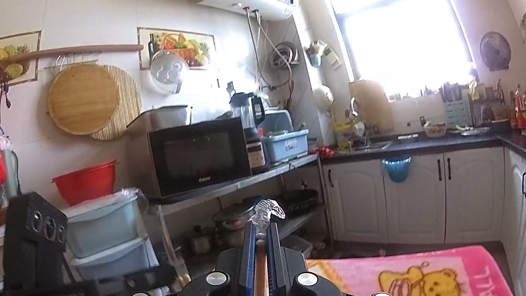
<question>Can the hand, opened 0.2 m, get around the microwave at pixel (174,160)?</question>
<answer>No</answer>
<question>So how far away from us is the microwave at pixel (174,160) in this picture?</question>
<answer>0.896 m</answer>
